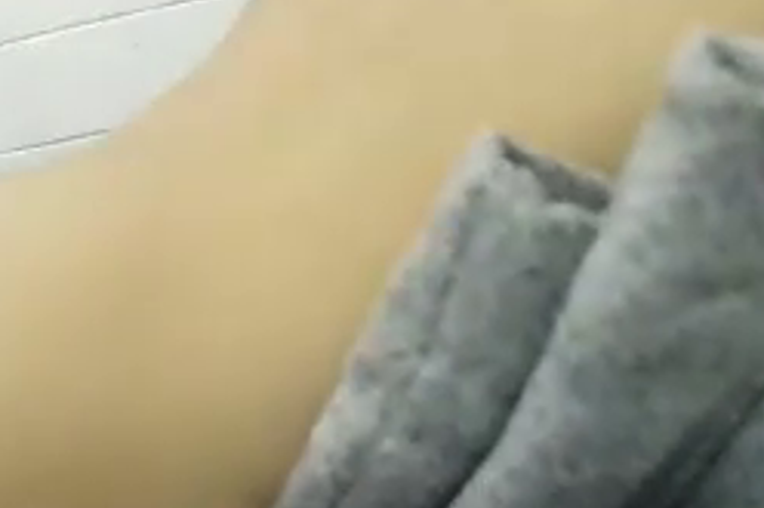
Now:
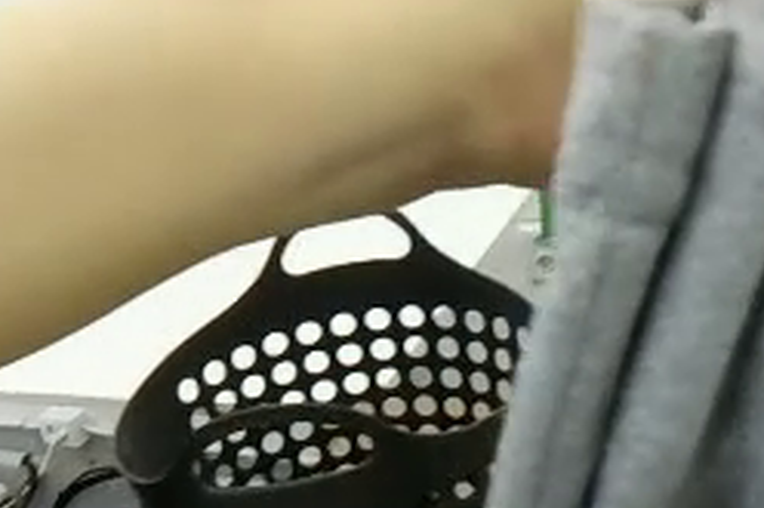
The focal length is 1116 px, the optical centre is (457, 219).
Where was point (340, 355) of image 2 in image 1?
hidden
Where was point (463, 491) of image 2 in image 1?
out of view
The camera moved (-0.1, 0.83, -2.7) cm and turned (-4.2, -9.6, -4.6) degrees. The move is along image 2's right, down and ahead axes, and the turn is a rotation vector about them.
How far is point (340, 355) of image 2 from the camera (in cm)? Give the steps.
Same point in image 1: hidden, so can't triangulate
Depth by eye ≈ 71.1 cm
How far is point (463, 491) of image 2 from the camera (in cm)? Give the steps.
Same point in image 1: out of view, so can't triangulate
Depth by eye ≈ 51.4 cm
